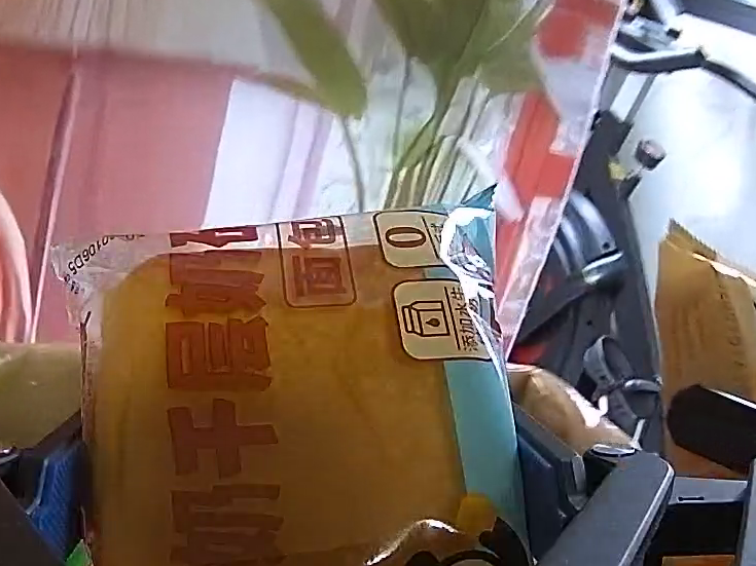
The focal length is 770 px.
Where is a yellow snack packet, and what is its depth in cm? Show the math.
Location: (299, 413)
Edges: (90, 452), (512, 413)
Size in the image = sqrt((512 - 90)^2 + (452 - 413)^2) = 424 px
True size: about 6.8 cm
Depth = focal length * true size / size in the image = 770 * 6.8 / 424 = 12.3 cm
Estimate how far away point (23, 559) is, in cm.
7.3
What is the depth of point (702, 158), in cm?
140.1
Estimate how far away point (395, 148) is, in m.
0.576
